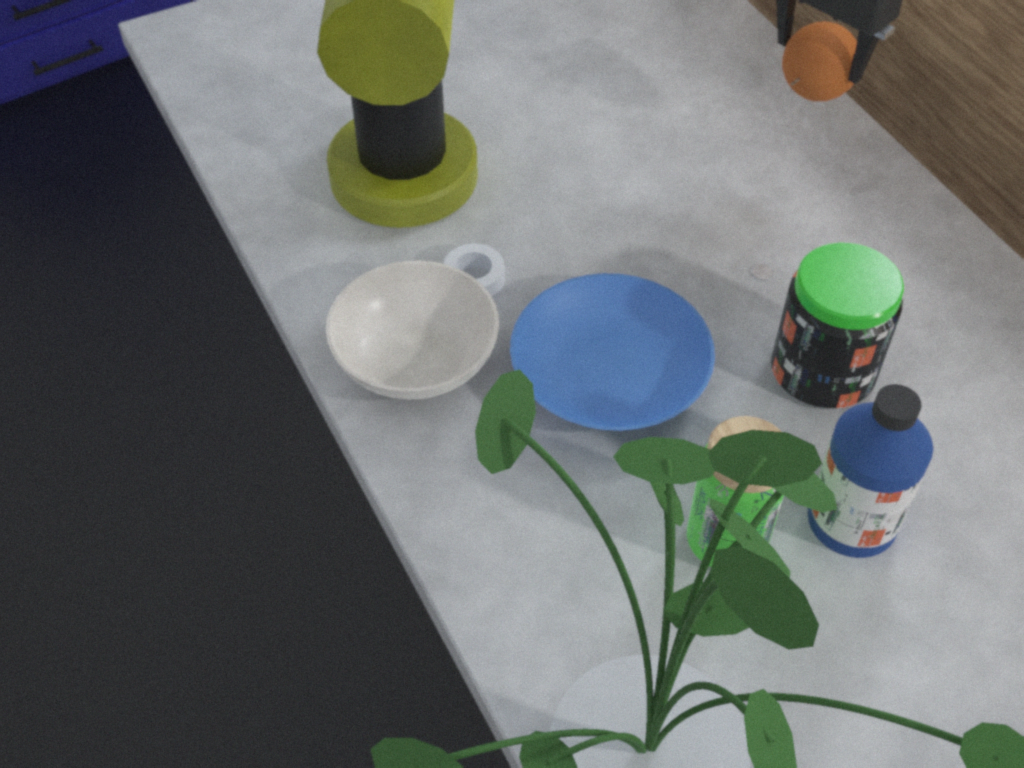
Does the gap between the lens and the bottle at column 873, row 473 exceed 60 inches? No.
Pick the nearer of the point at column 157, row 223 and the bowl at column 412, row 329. The bowl at column 412, row 329.
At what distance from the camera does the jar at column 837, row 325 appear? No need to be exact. 37 inches.
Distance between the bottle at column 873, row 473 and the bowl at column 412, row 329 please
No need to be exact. 16 inches.
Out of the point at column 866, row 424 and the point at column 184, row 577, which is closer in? The point at column 866, row 424.
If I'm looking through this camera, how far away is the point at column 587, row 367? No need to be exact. 41 inches.
